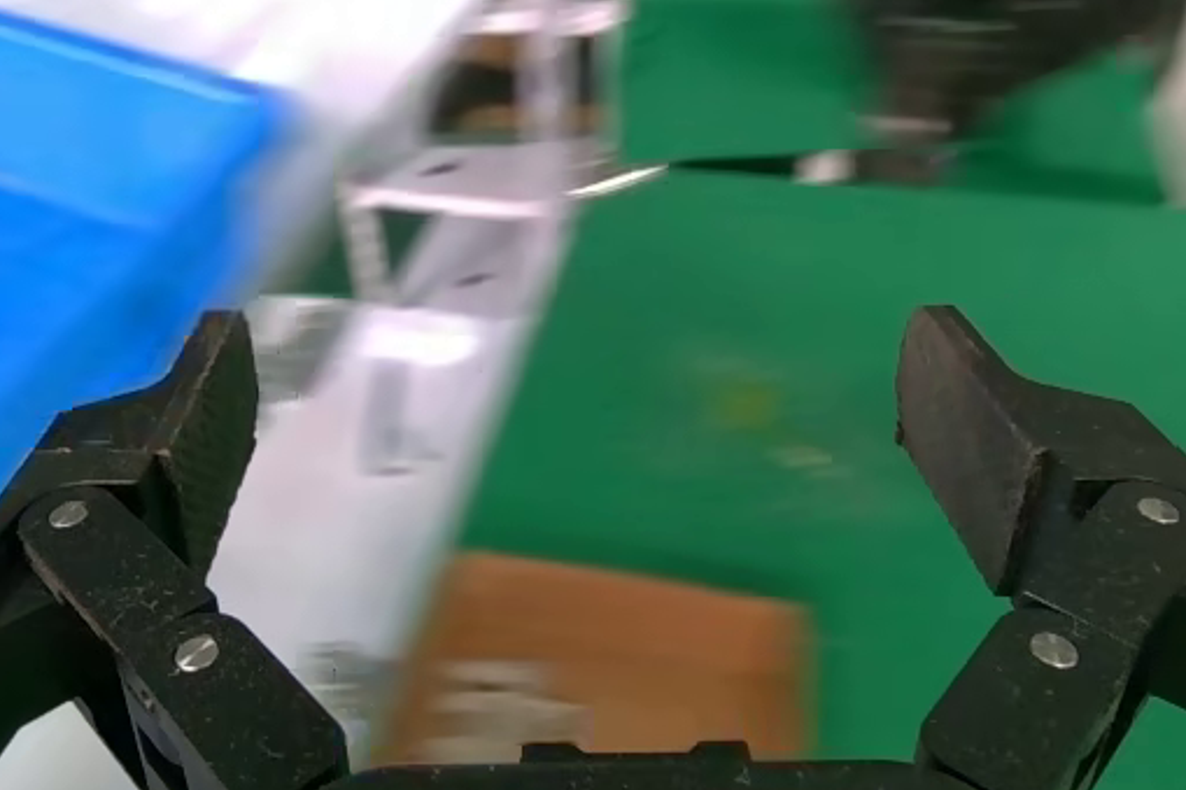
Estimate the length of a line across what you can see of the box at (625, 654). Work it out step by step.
True span: about 20.3 cm
Opposite edges: (411, 659), (804, 651)
Span in pixels = sqrt((804 - 411)^2 + (659 - 651)^2) = 393 px
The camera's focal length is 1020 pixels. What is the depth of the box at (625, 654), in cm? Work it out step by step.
Distance = focal length * true span / span in pixels = 1020 * 20.3 / 393 = 52.7 cm
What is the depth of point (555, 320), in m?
0.74
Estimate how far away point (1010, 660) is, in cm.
8.4
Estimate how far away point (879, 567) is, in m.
0.56
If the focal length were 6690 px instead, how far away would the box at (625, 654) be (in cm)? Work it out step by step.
Distance = focal length * true span / span in pixels = 6690 * 20.3 / 393 = 345.6 cm
